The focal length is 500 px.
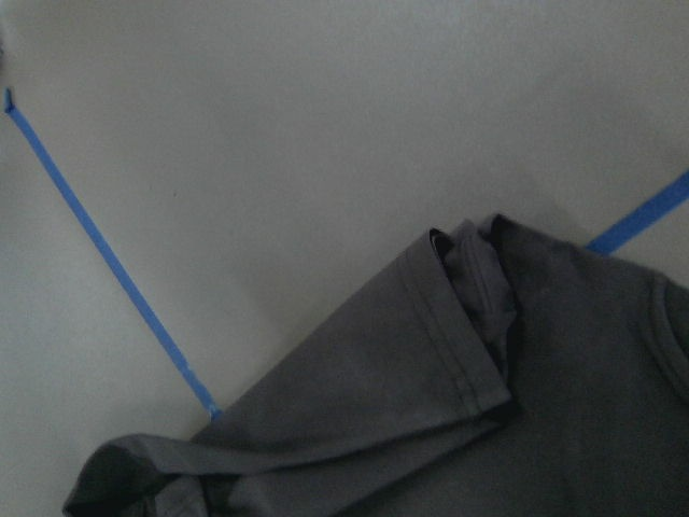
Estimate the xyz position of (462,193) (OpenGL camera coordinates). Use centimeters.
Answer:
(5.9, 3.2, -25.4)

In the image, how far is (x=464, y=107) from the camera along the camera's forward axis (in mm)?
251

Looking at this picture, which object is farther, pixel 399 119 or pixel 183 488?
pixel 183 488

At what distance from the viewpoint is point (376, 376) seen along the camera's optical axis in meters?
0.25

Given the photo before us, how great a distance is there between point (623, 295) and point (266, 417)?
193 mm

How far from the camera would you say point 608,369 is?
0.23 meters

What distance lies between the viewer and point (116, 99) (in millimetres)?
340

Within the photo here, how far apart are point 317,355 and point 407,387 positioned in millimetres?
52

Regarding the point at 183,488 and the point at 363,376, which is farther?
the point at 183,488

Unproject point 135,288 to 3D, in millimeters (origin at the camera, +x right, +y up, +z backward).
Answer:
(-146, -22, -345)

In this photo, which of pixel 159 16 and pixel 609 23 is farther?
pixel 159 16

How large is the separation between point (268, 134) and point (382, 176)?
0.08 meters

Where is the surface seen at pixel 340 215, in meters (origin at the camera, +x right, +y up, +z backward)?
(-0.003, 0.023, -0.281)

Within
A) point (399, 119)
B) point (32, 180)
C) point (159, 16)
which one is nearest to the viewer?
point (399, 119)

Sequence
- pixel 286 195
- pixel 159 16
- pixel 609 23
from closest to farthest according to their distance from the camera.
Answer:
pixel 609 23, pixel 286 195, pixel 159 16

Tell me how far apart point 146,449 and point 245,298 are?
108 millimetres

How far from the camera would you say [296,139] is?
28.9 centimetres

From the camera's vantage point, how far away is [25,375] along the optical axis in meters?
0.40

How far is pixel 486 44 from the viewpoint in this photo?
24.6 centimetres

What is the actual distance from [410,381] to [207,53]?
231mm

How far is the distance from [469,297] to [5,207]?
1.201ft

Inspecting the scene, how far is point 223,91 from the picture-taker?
1.004 ft

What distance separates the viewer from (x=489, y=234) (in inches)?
9.45
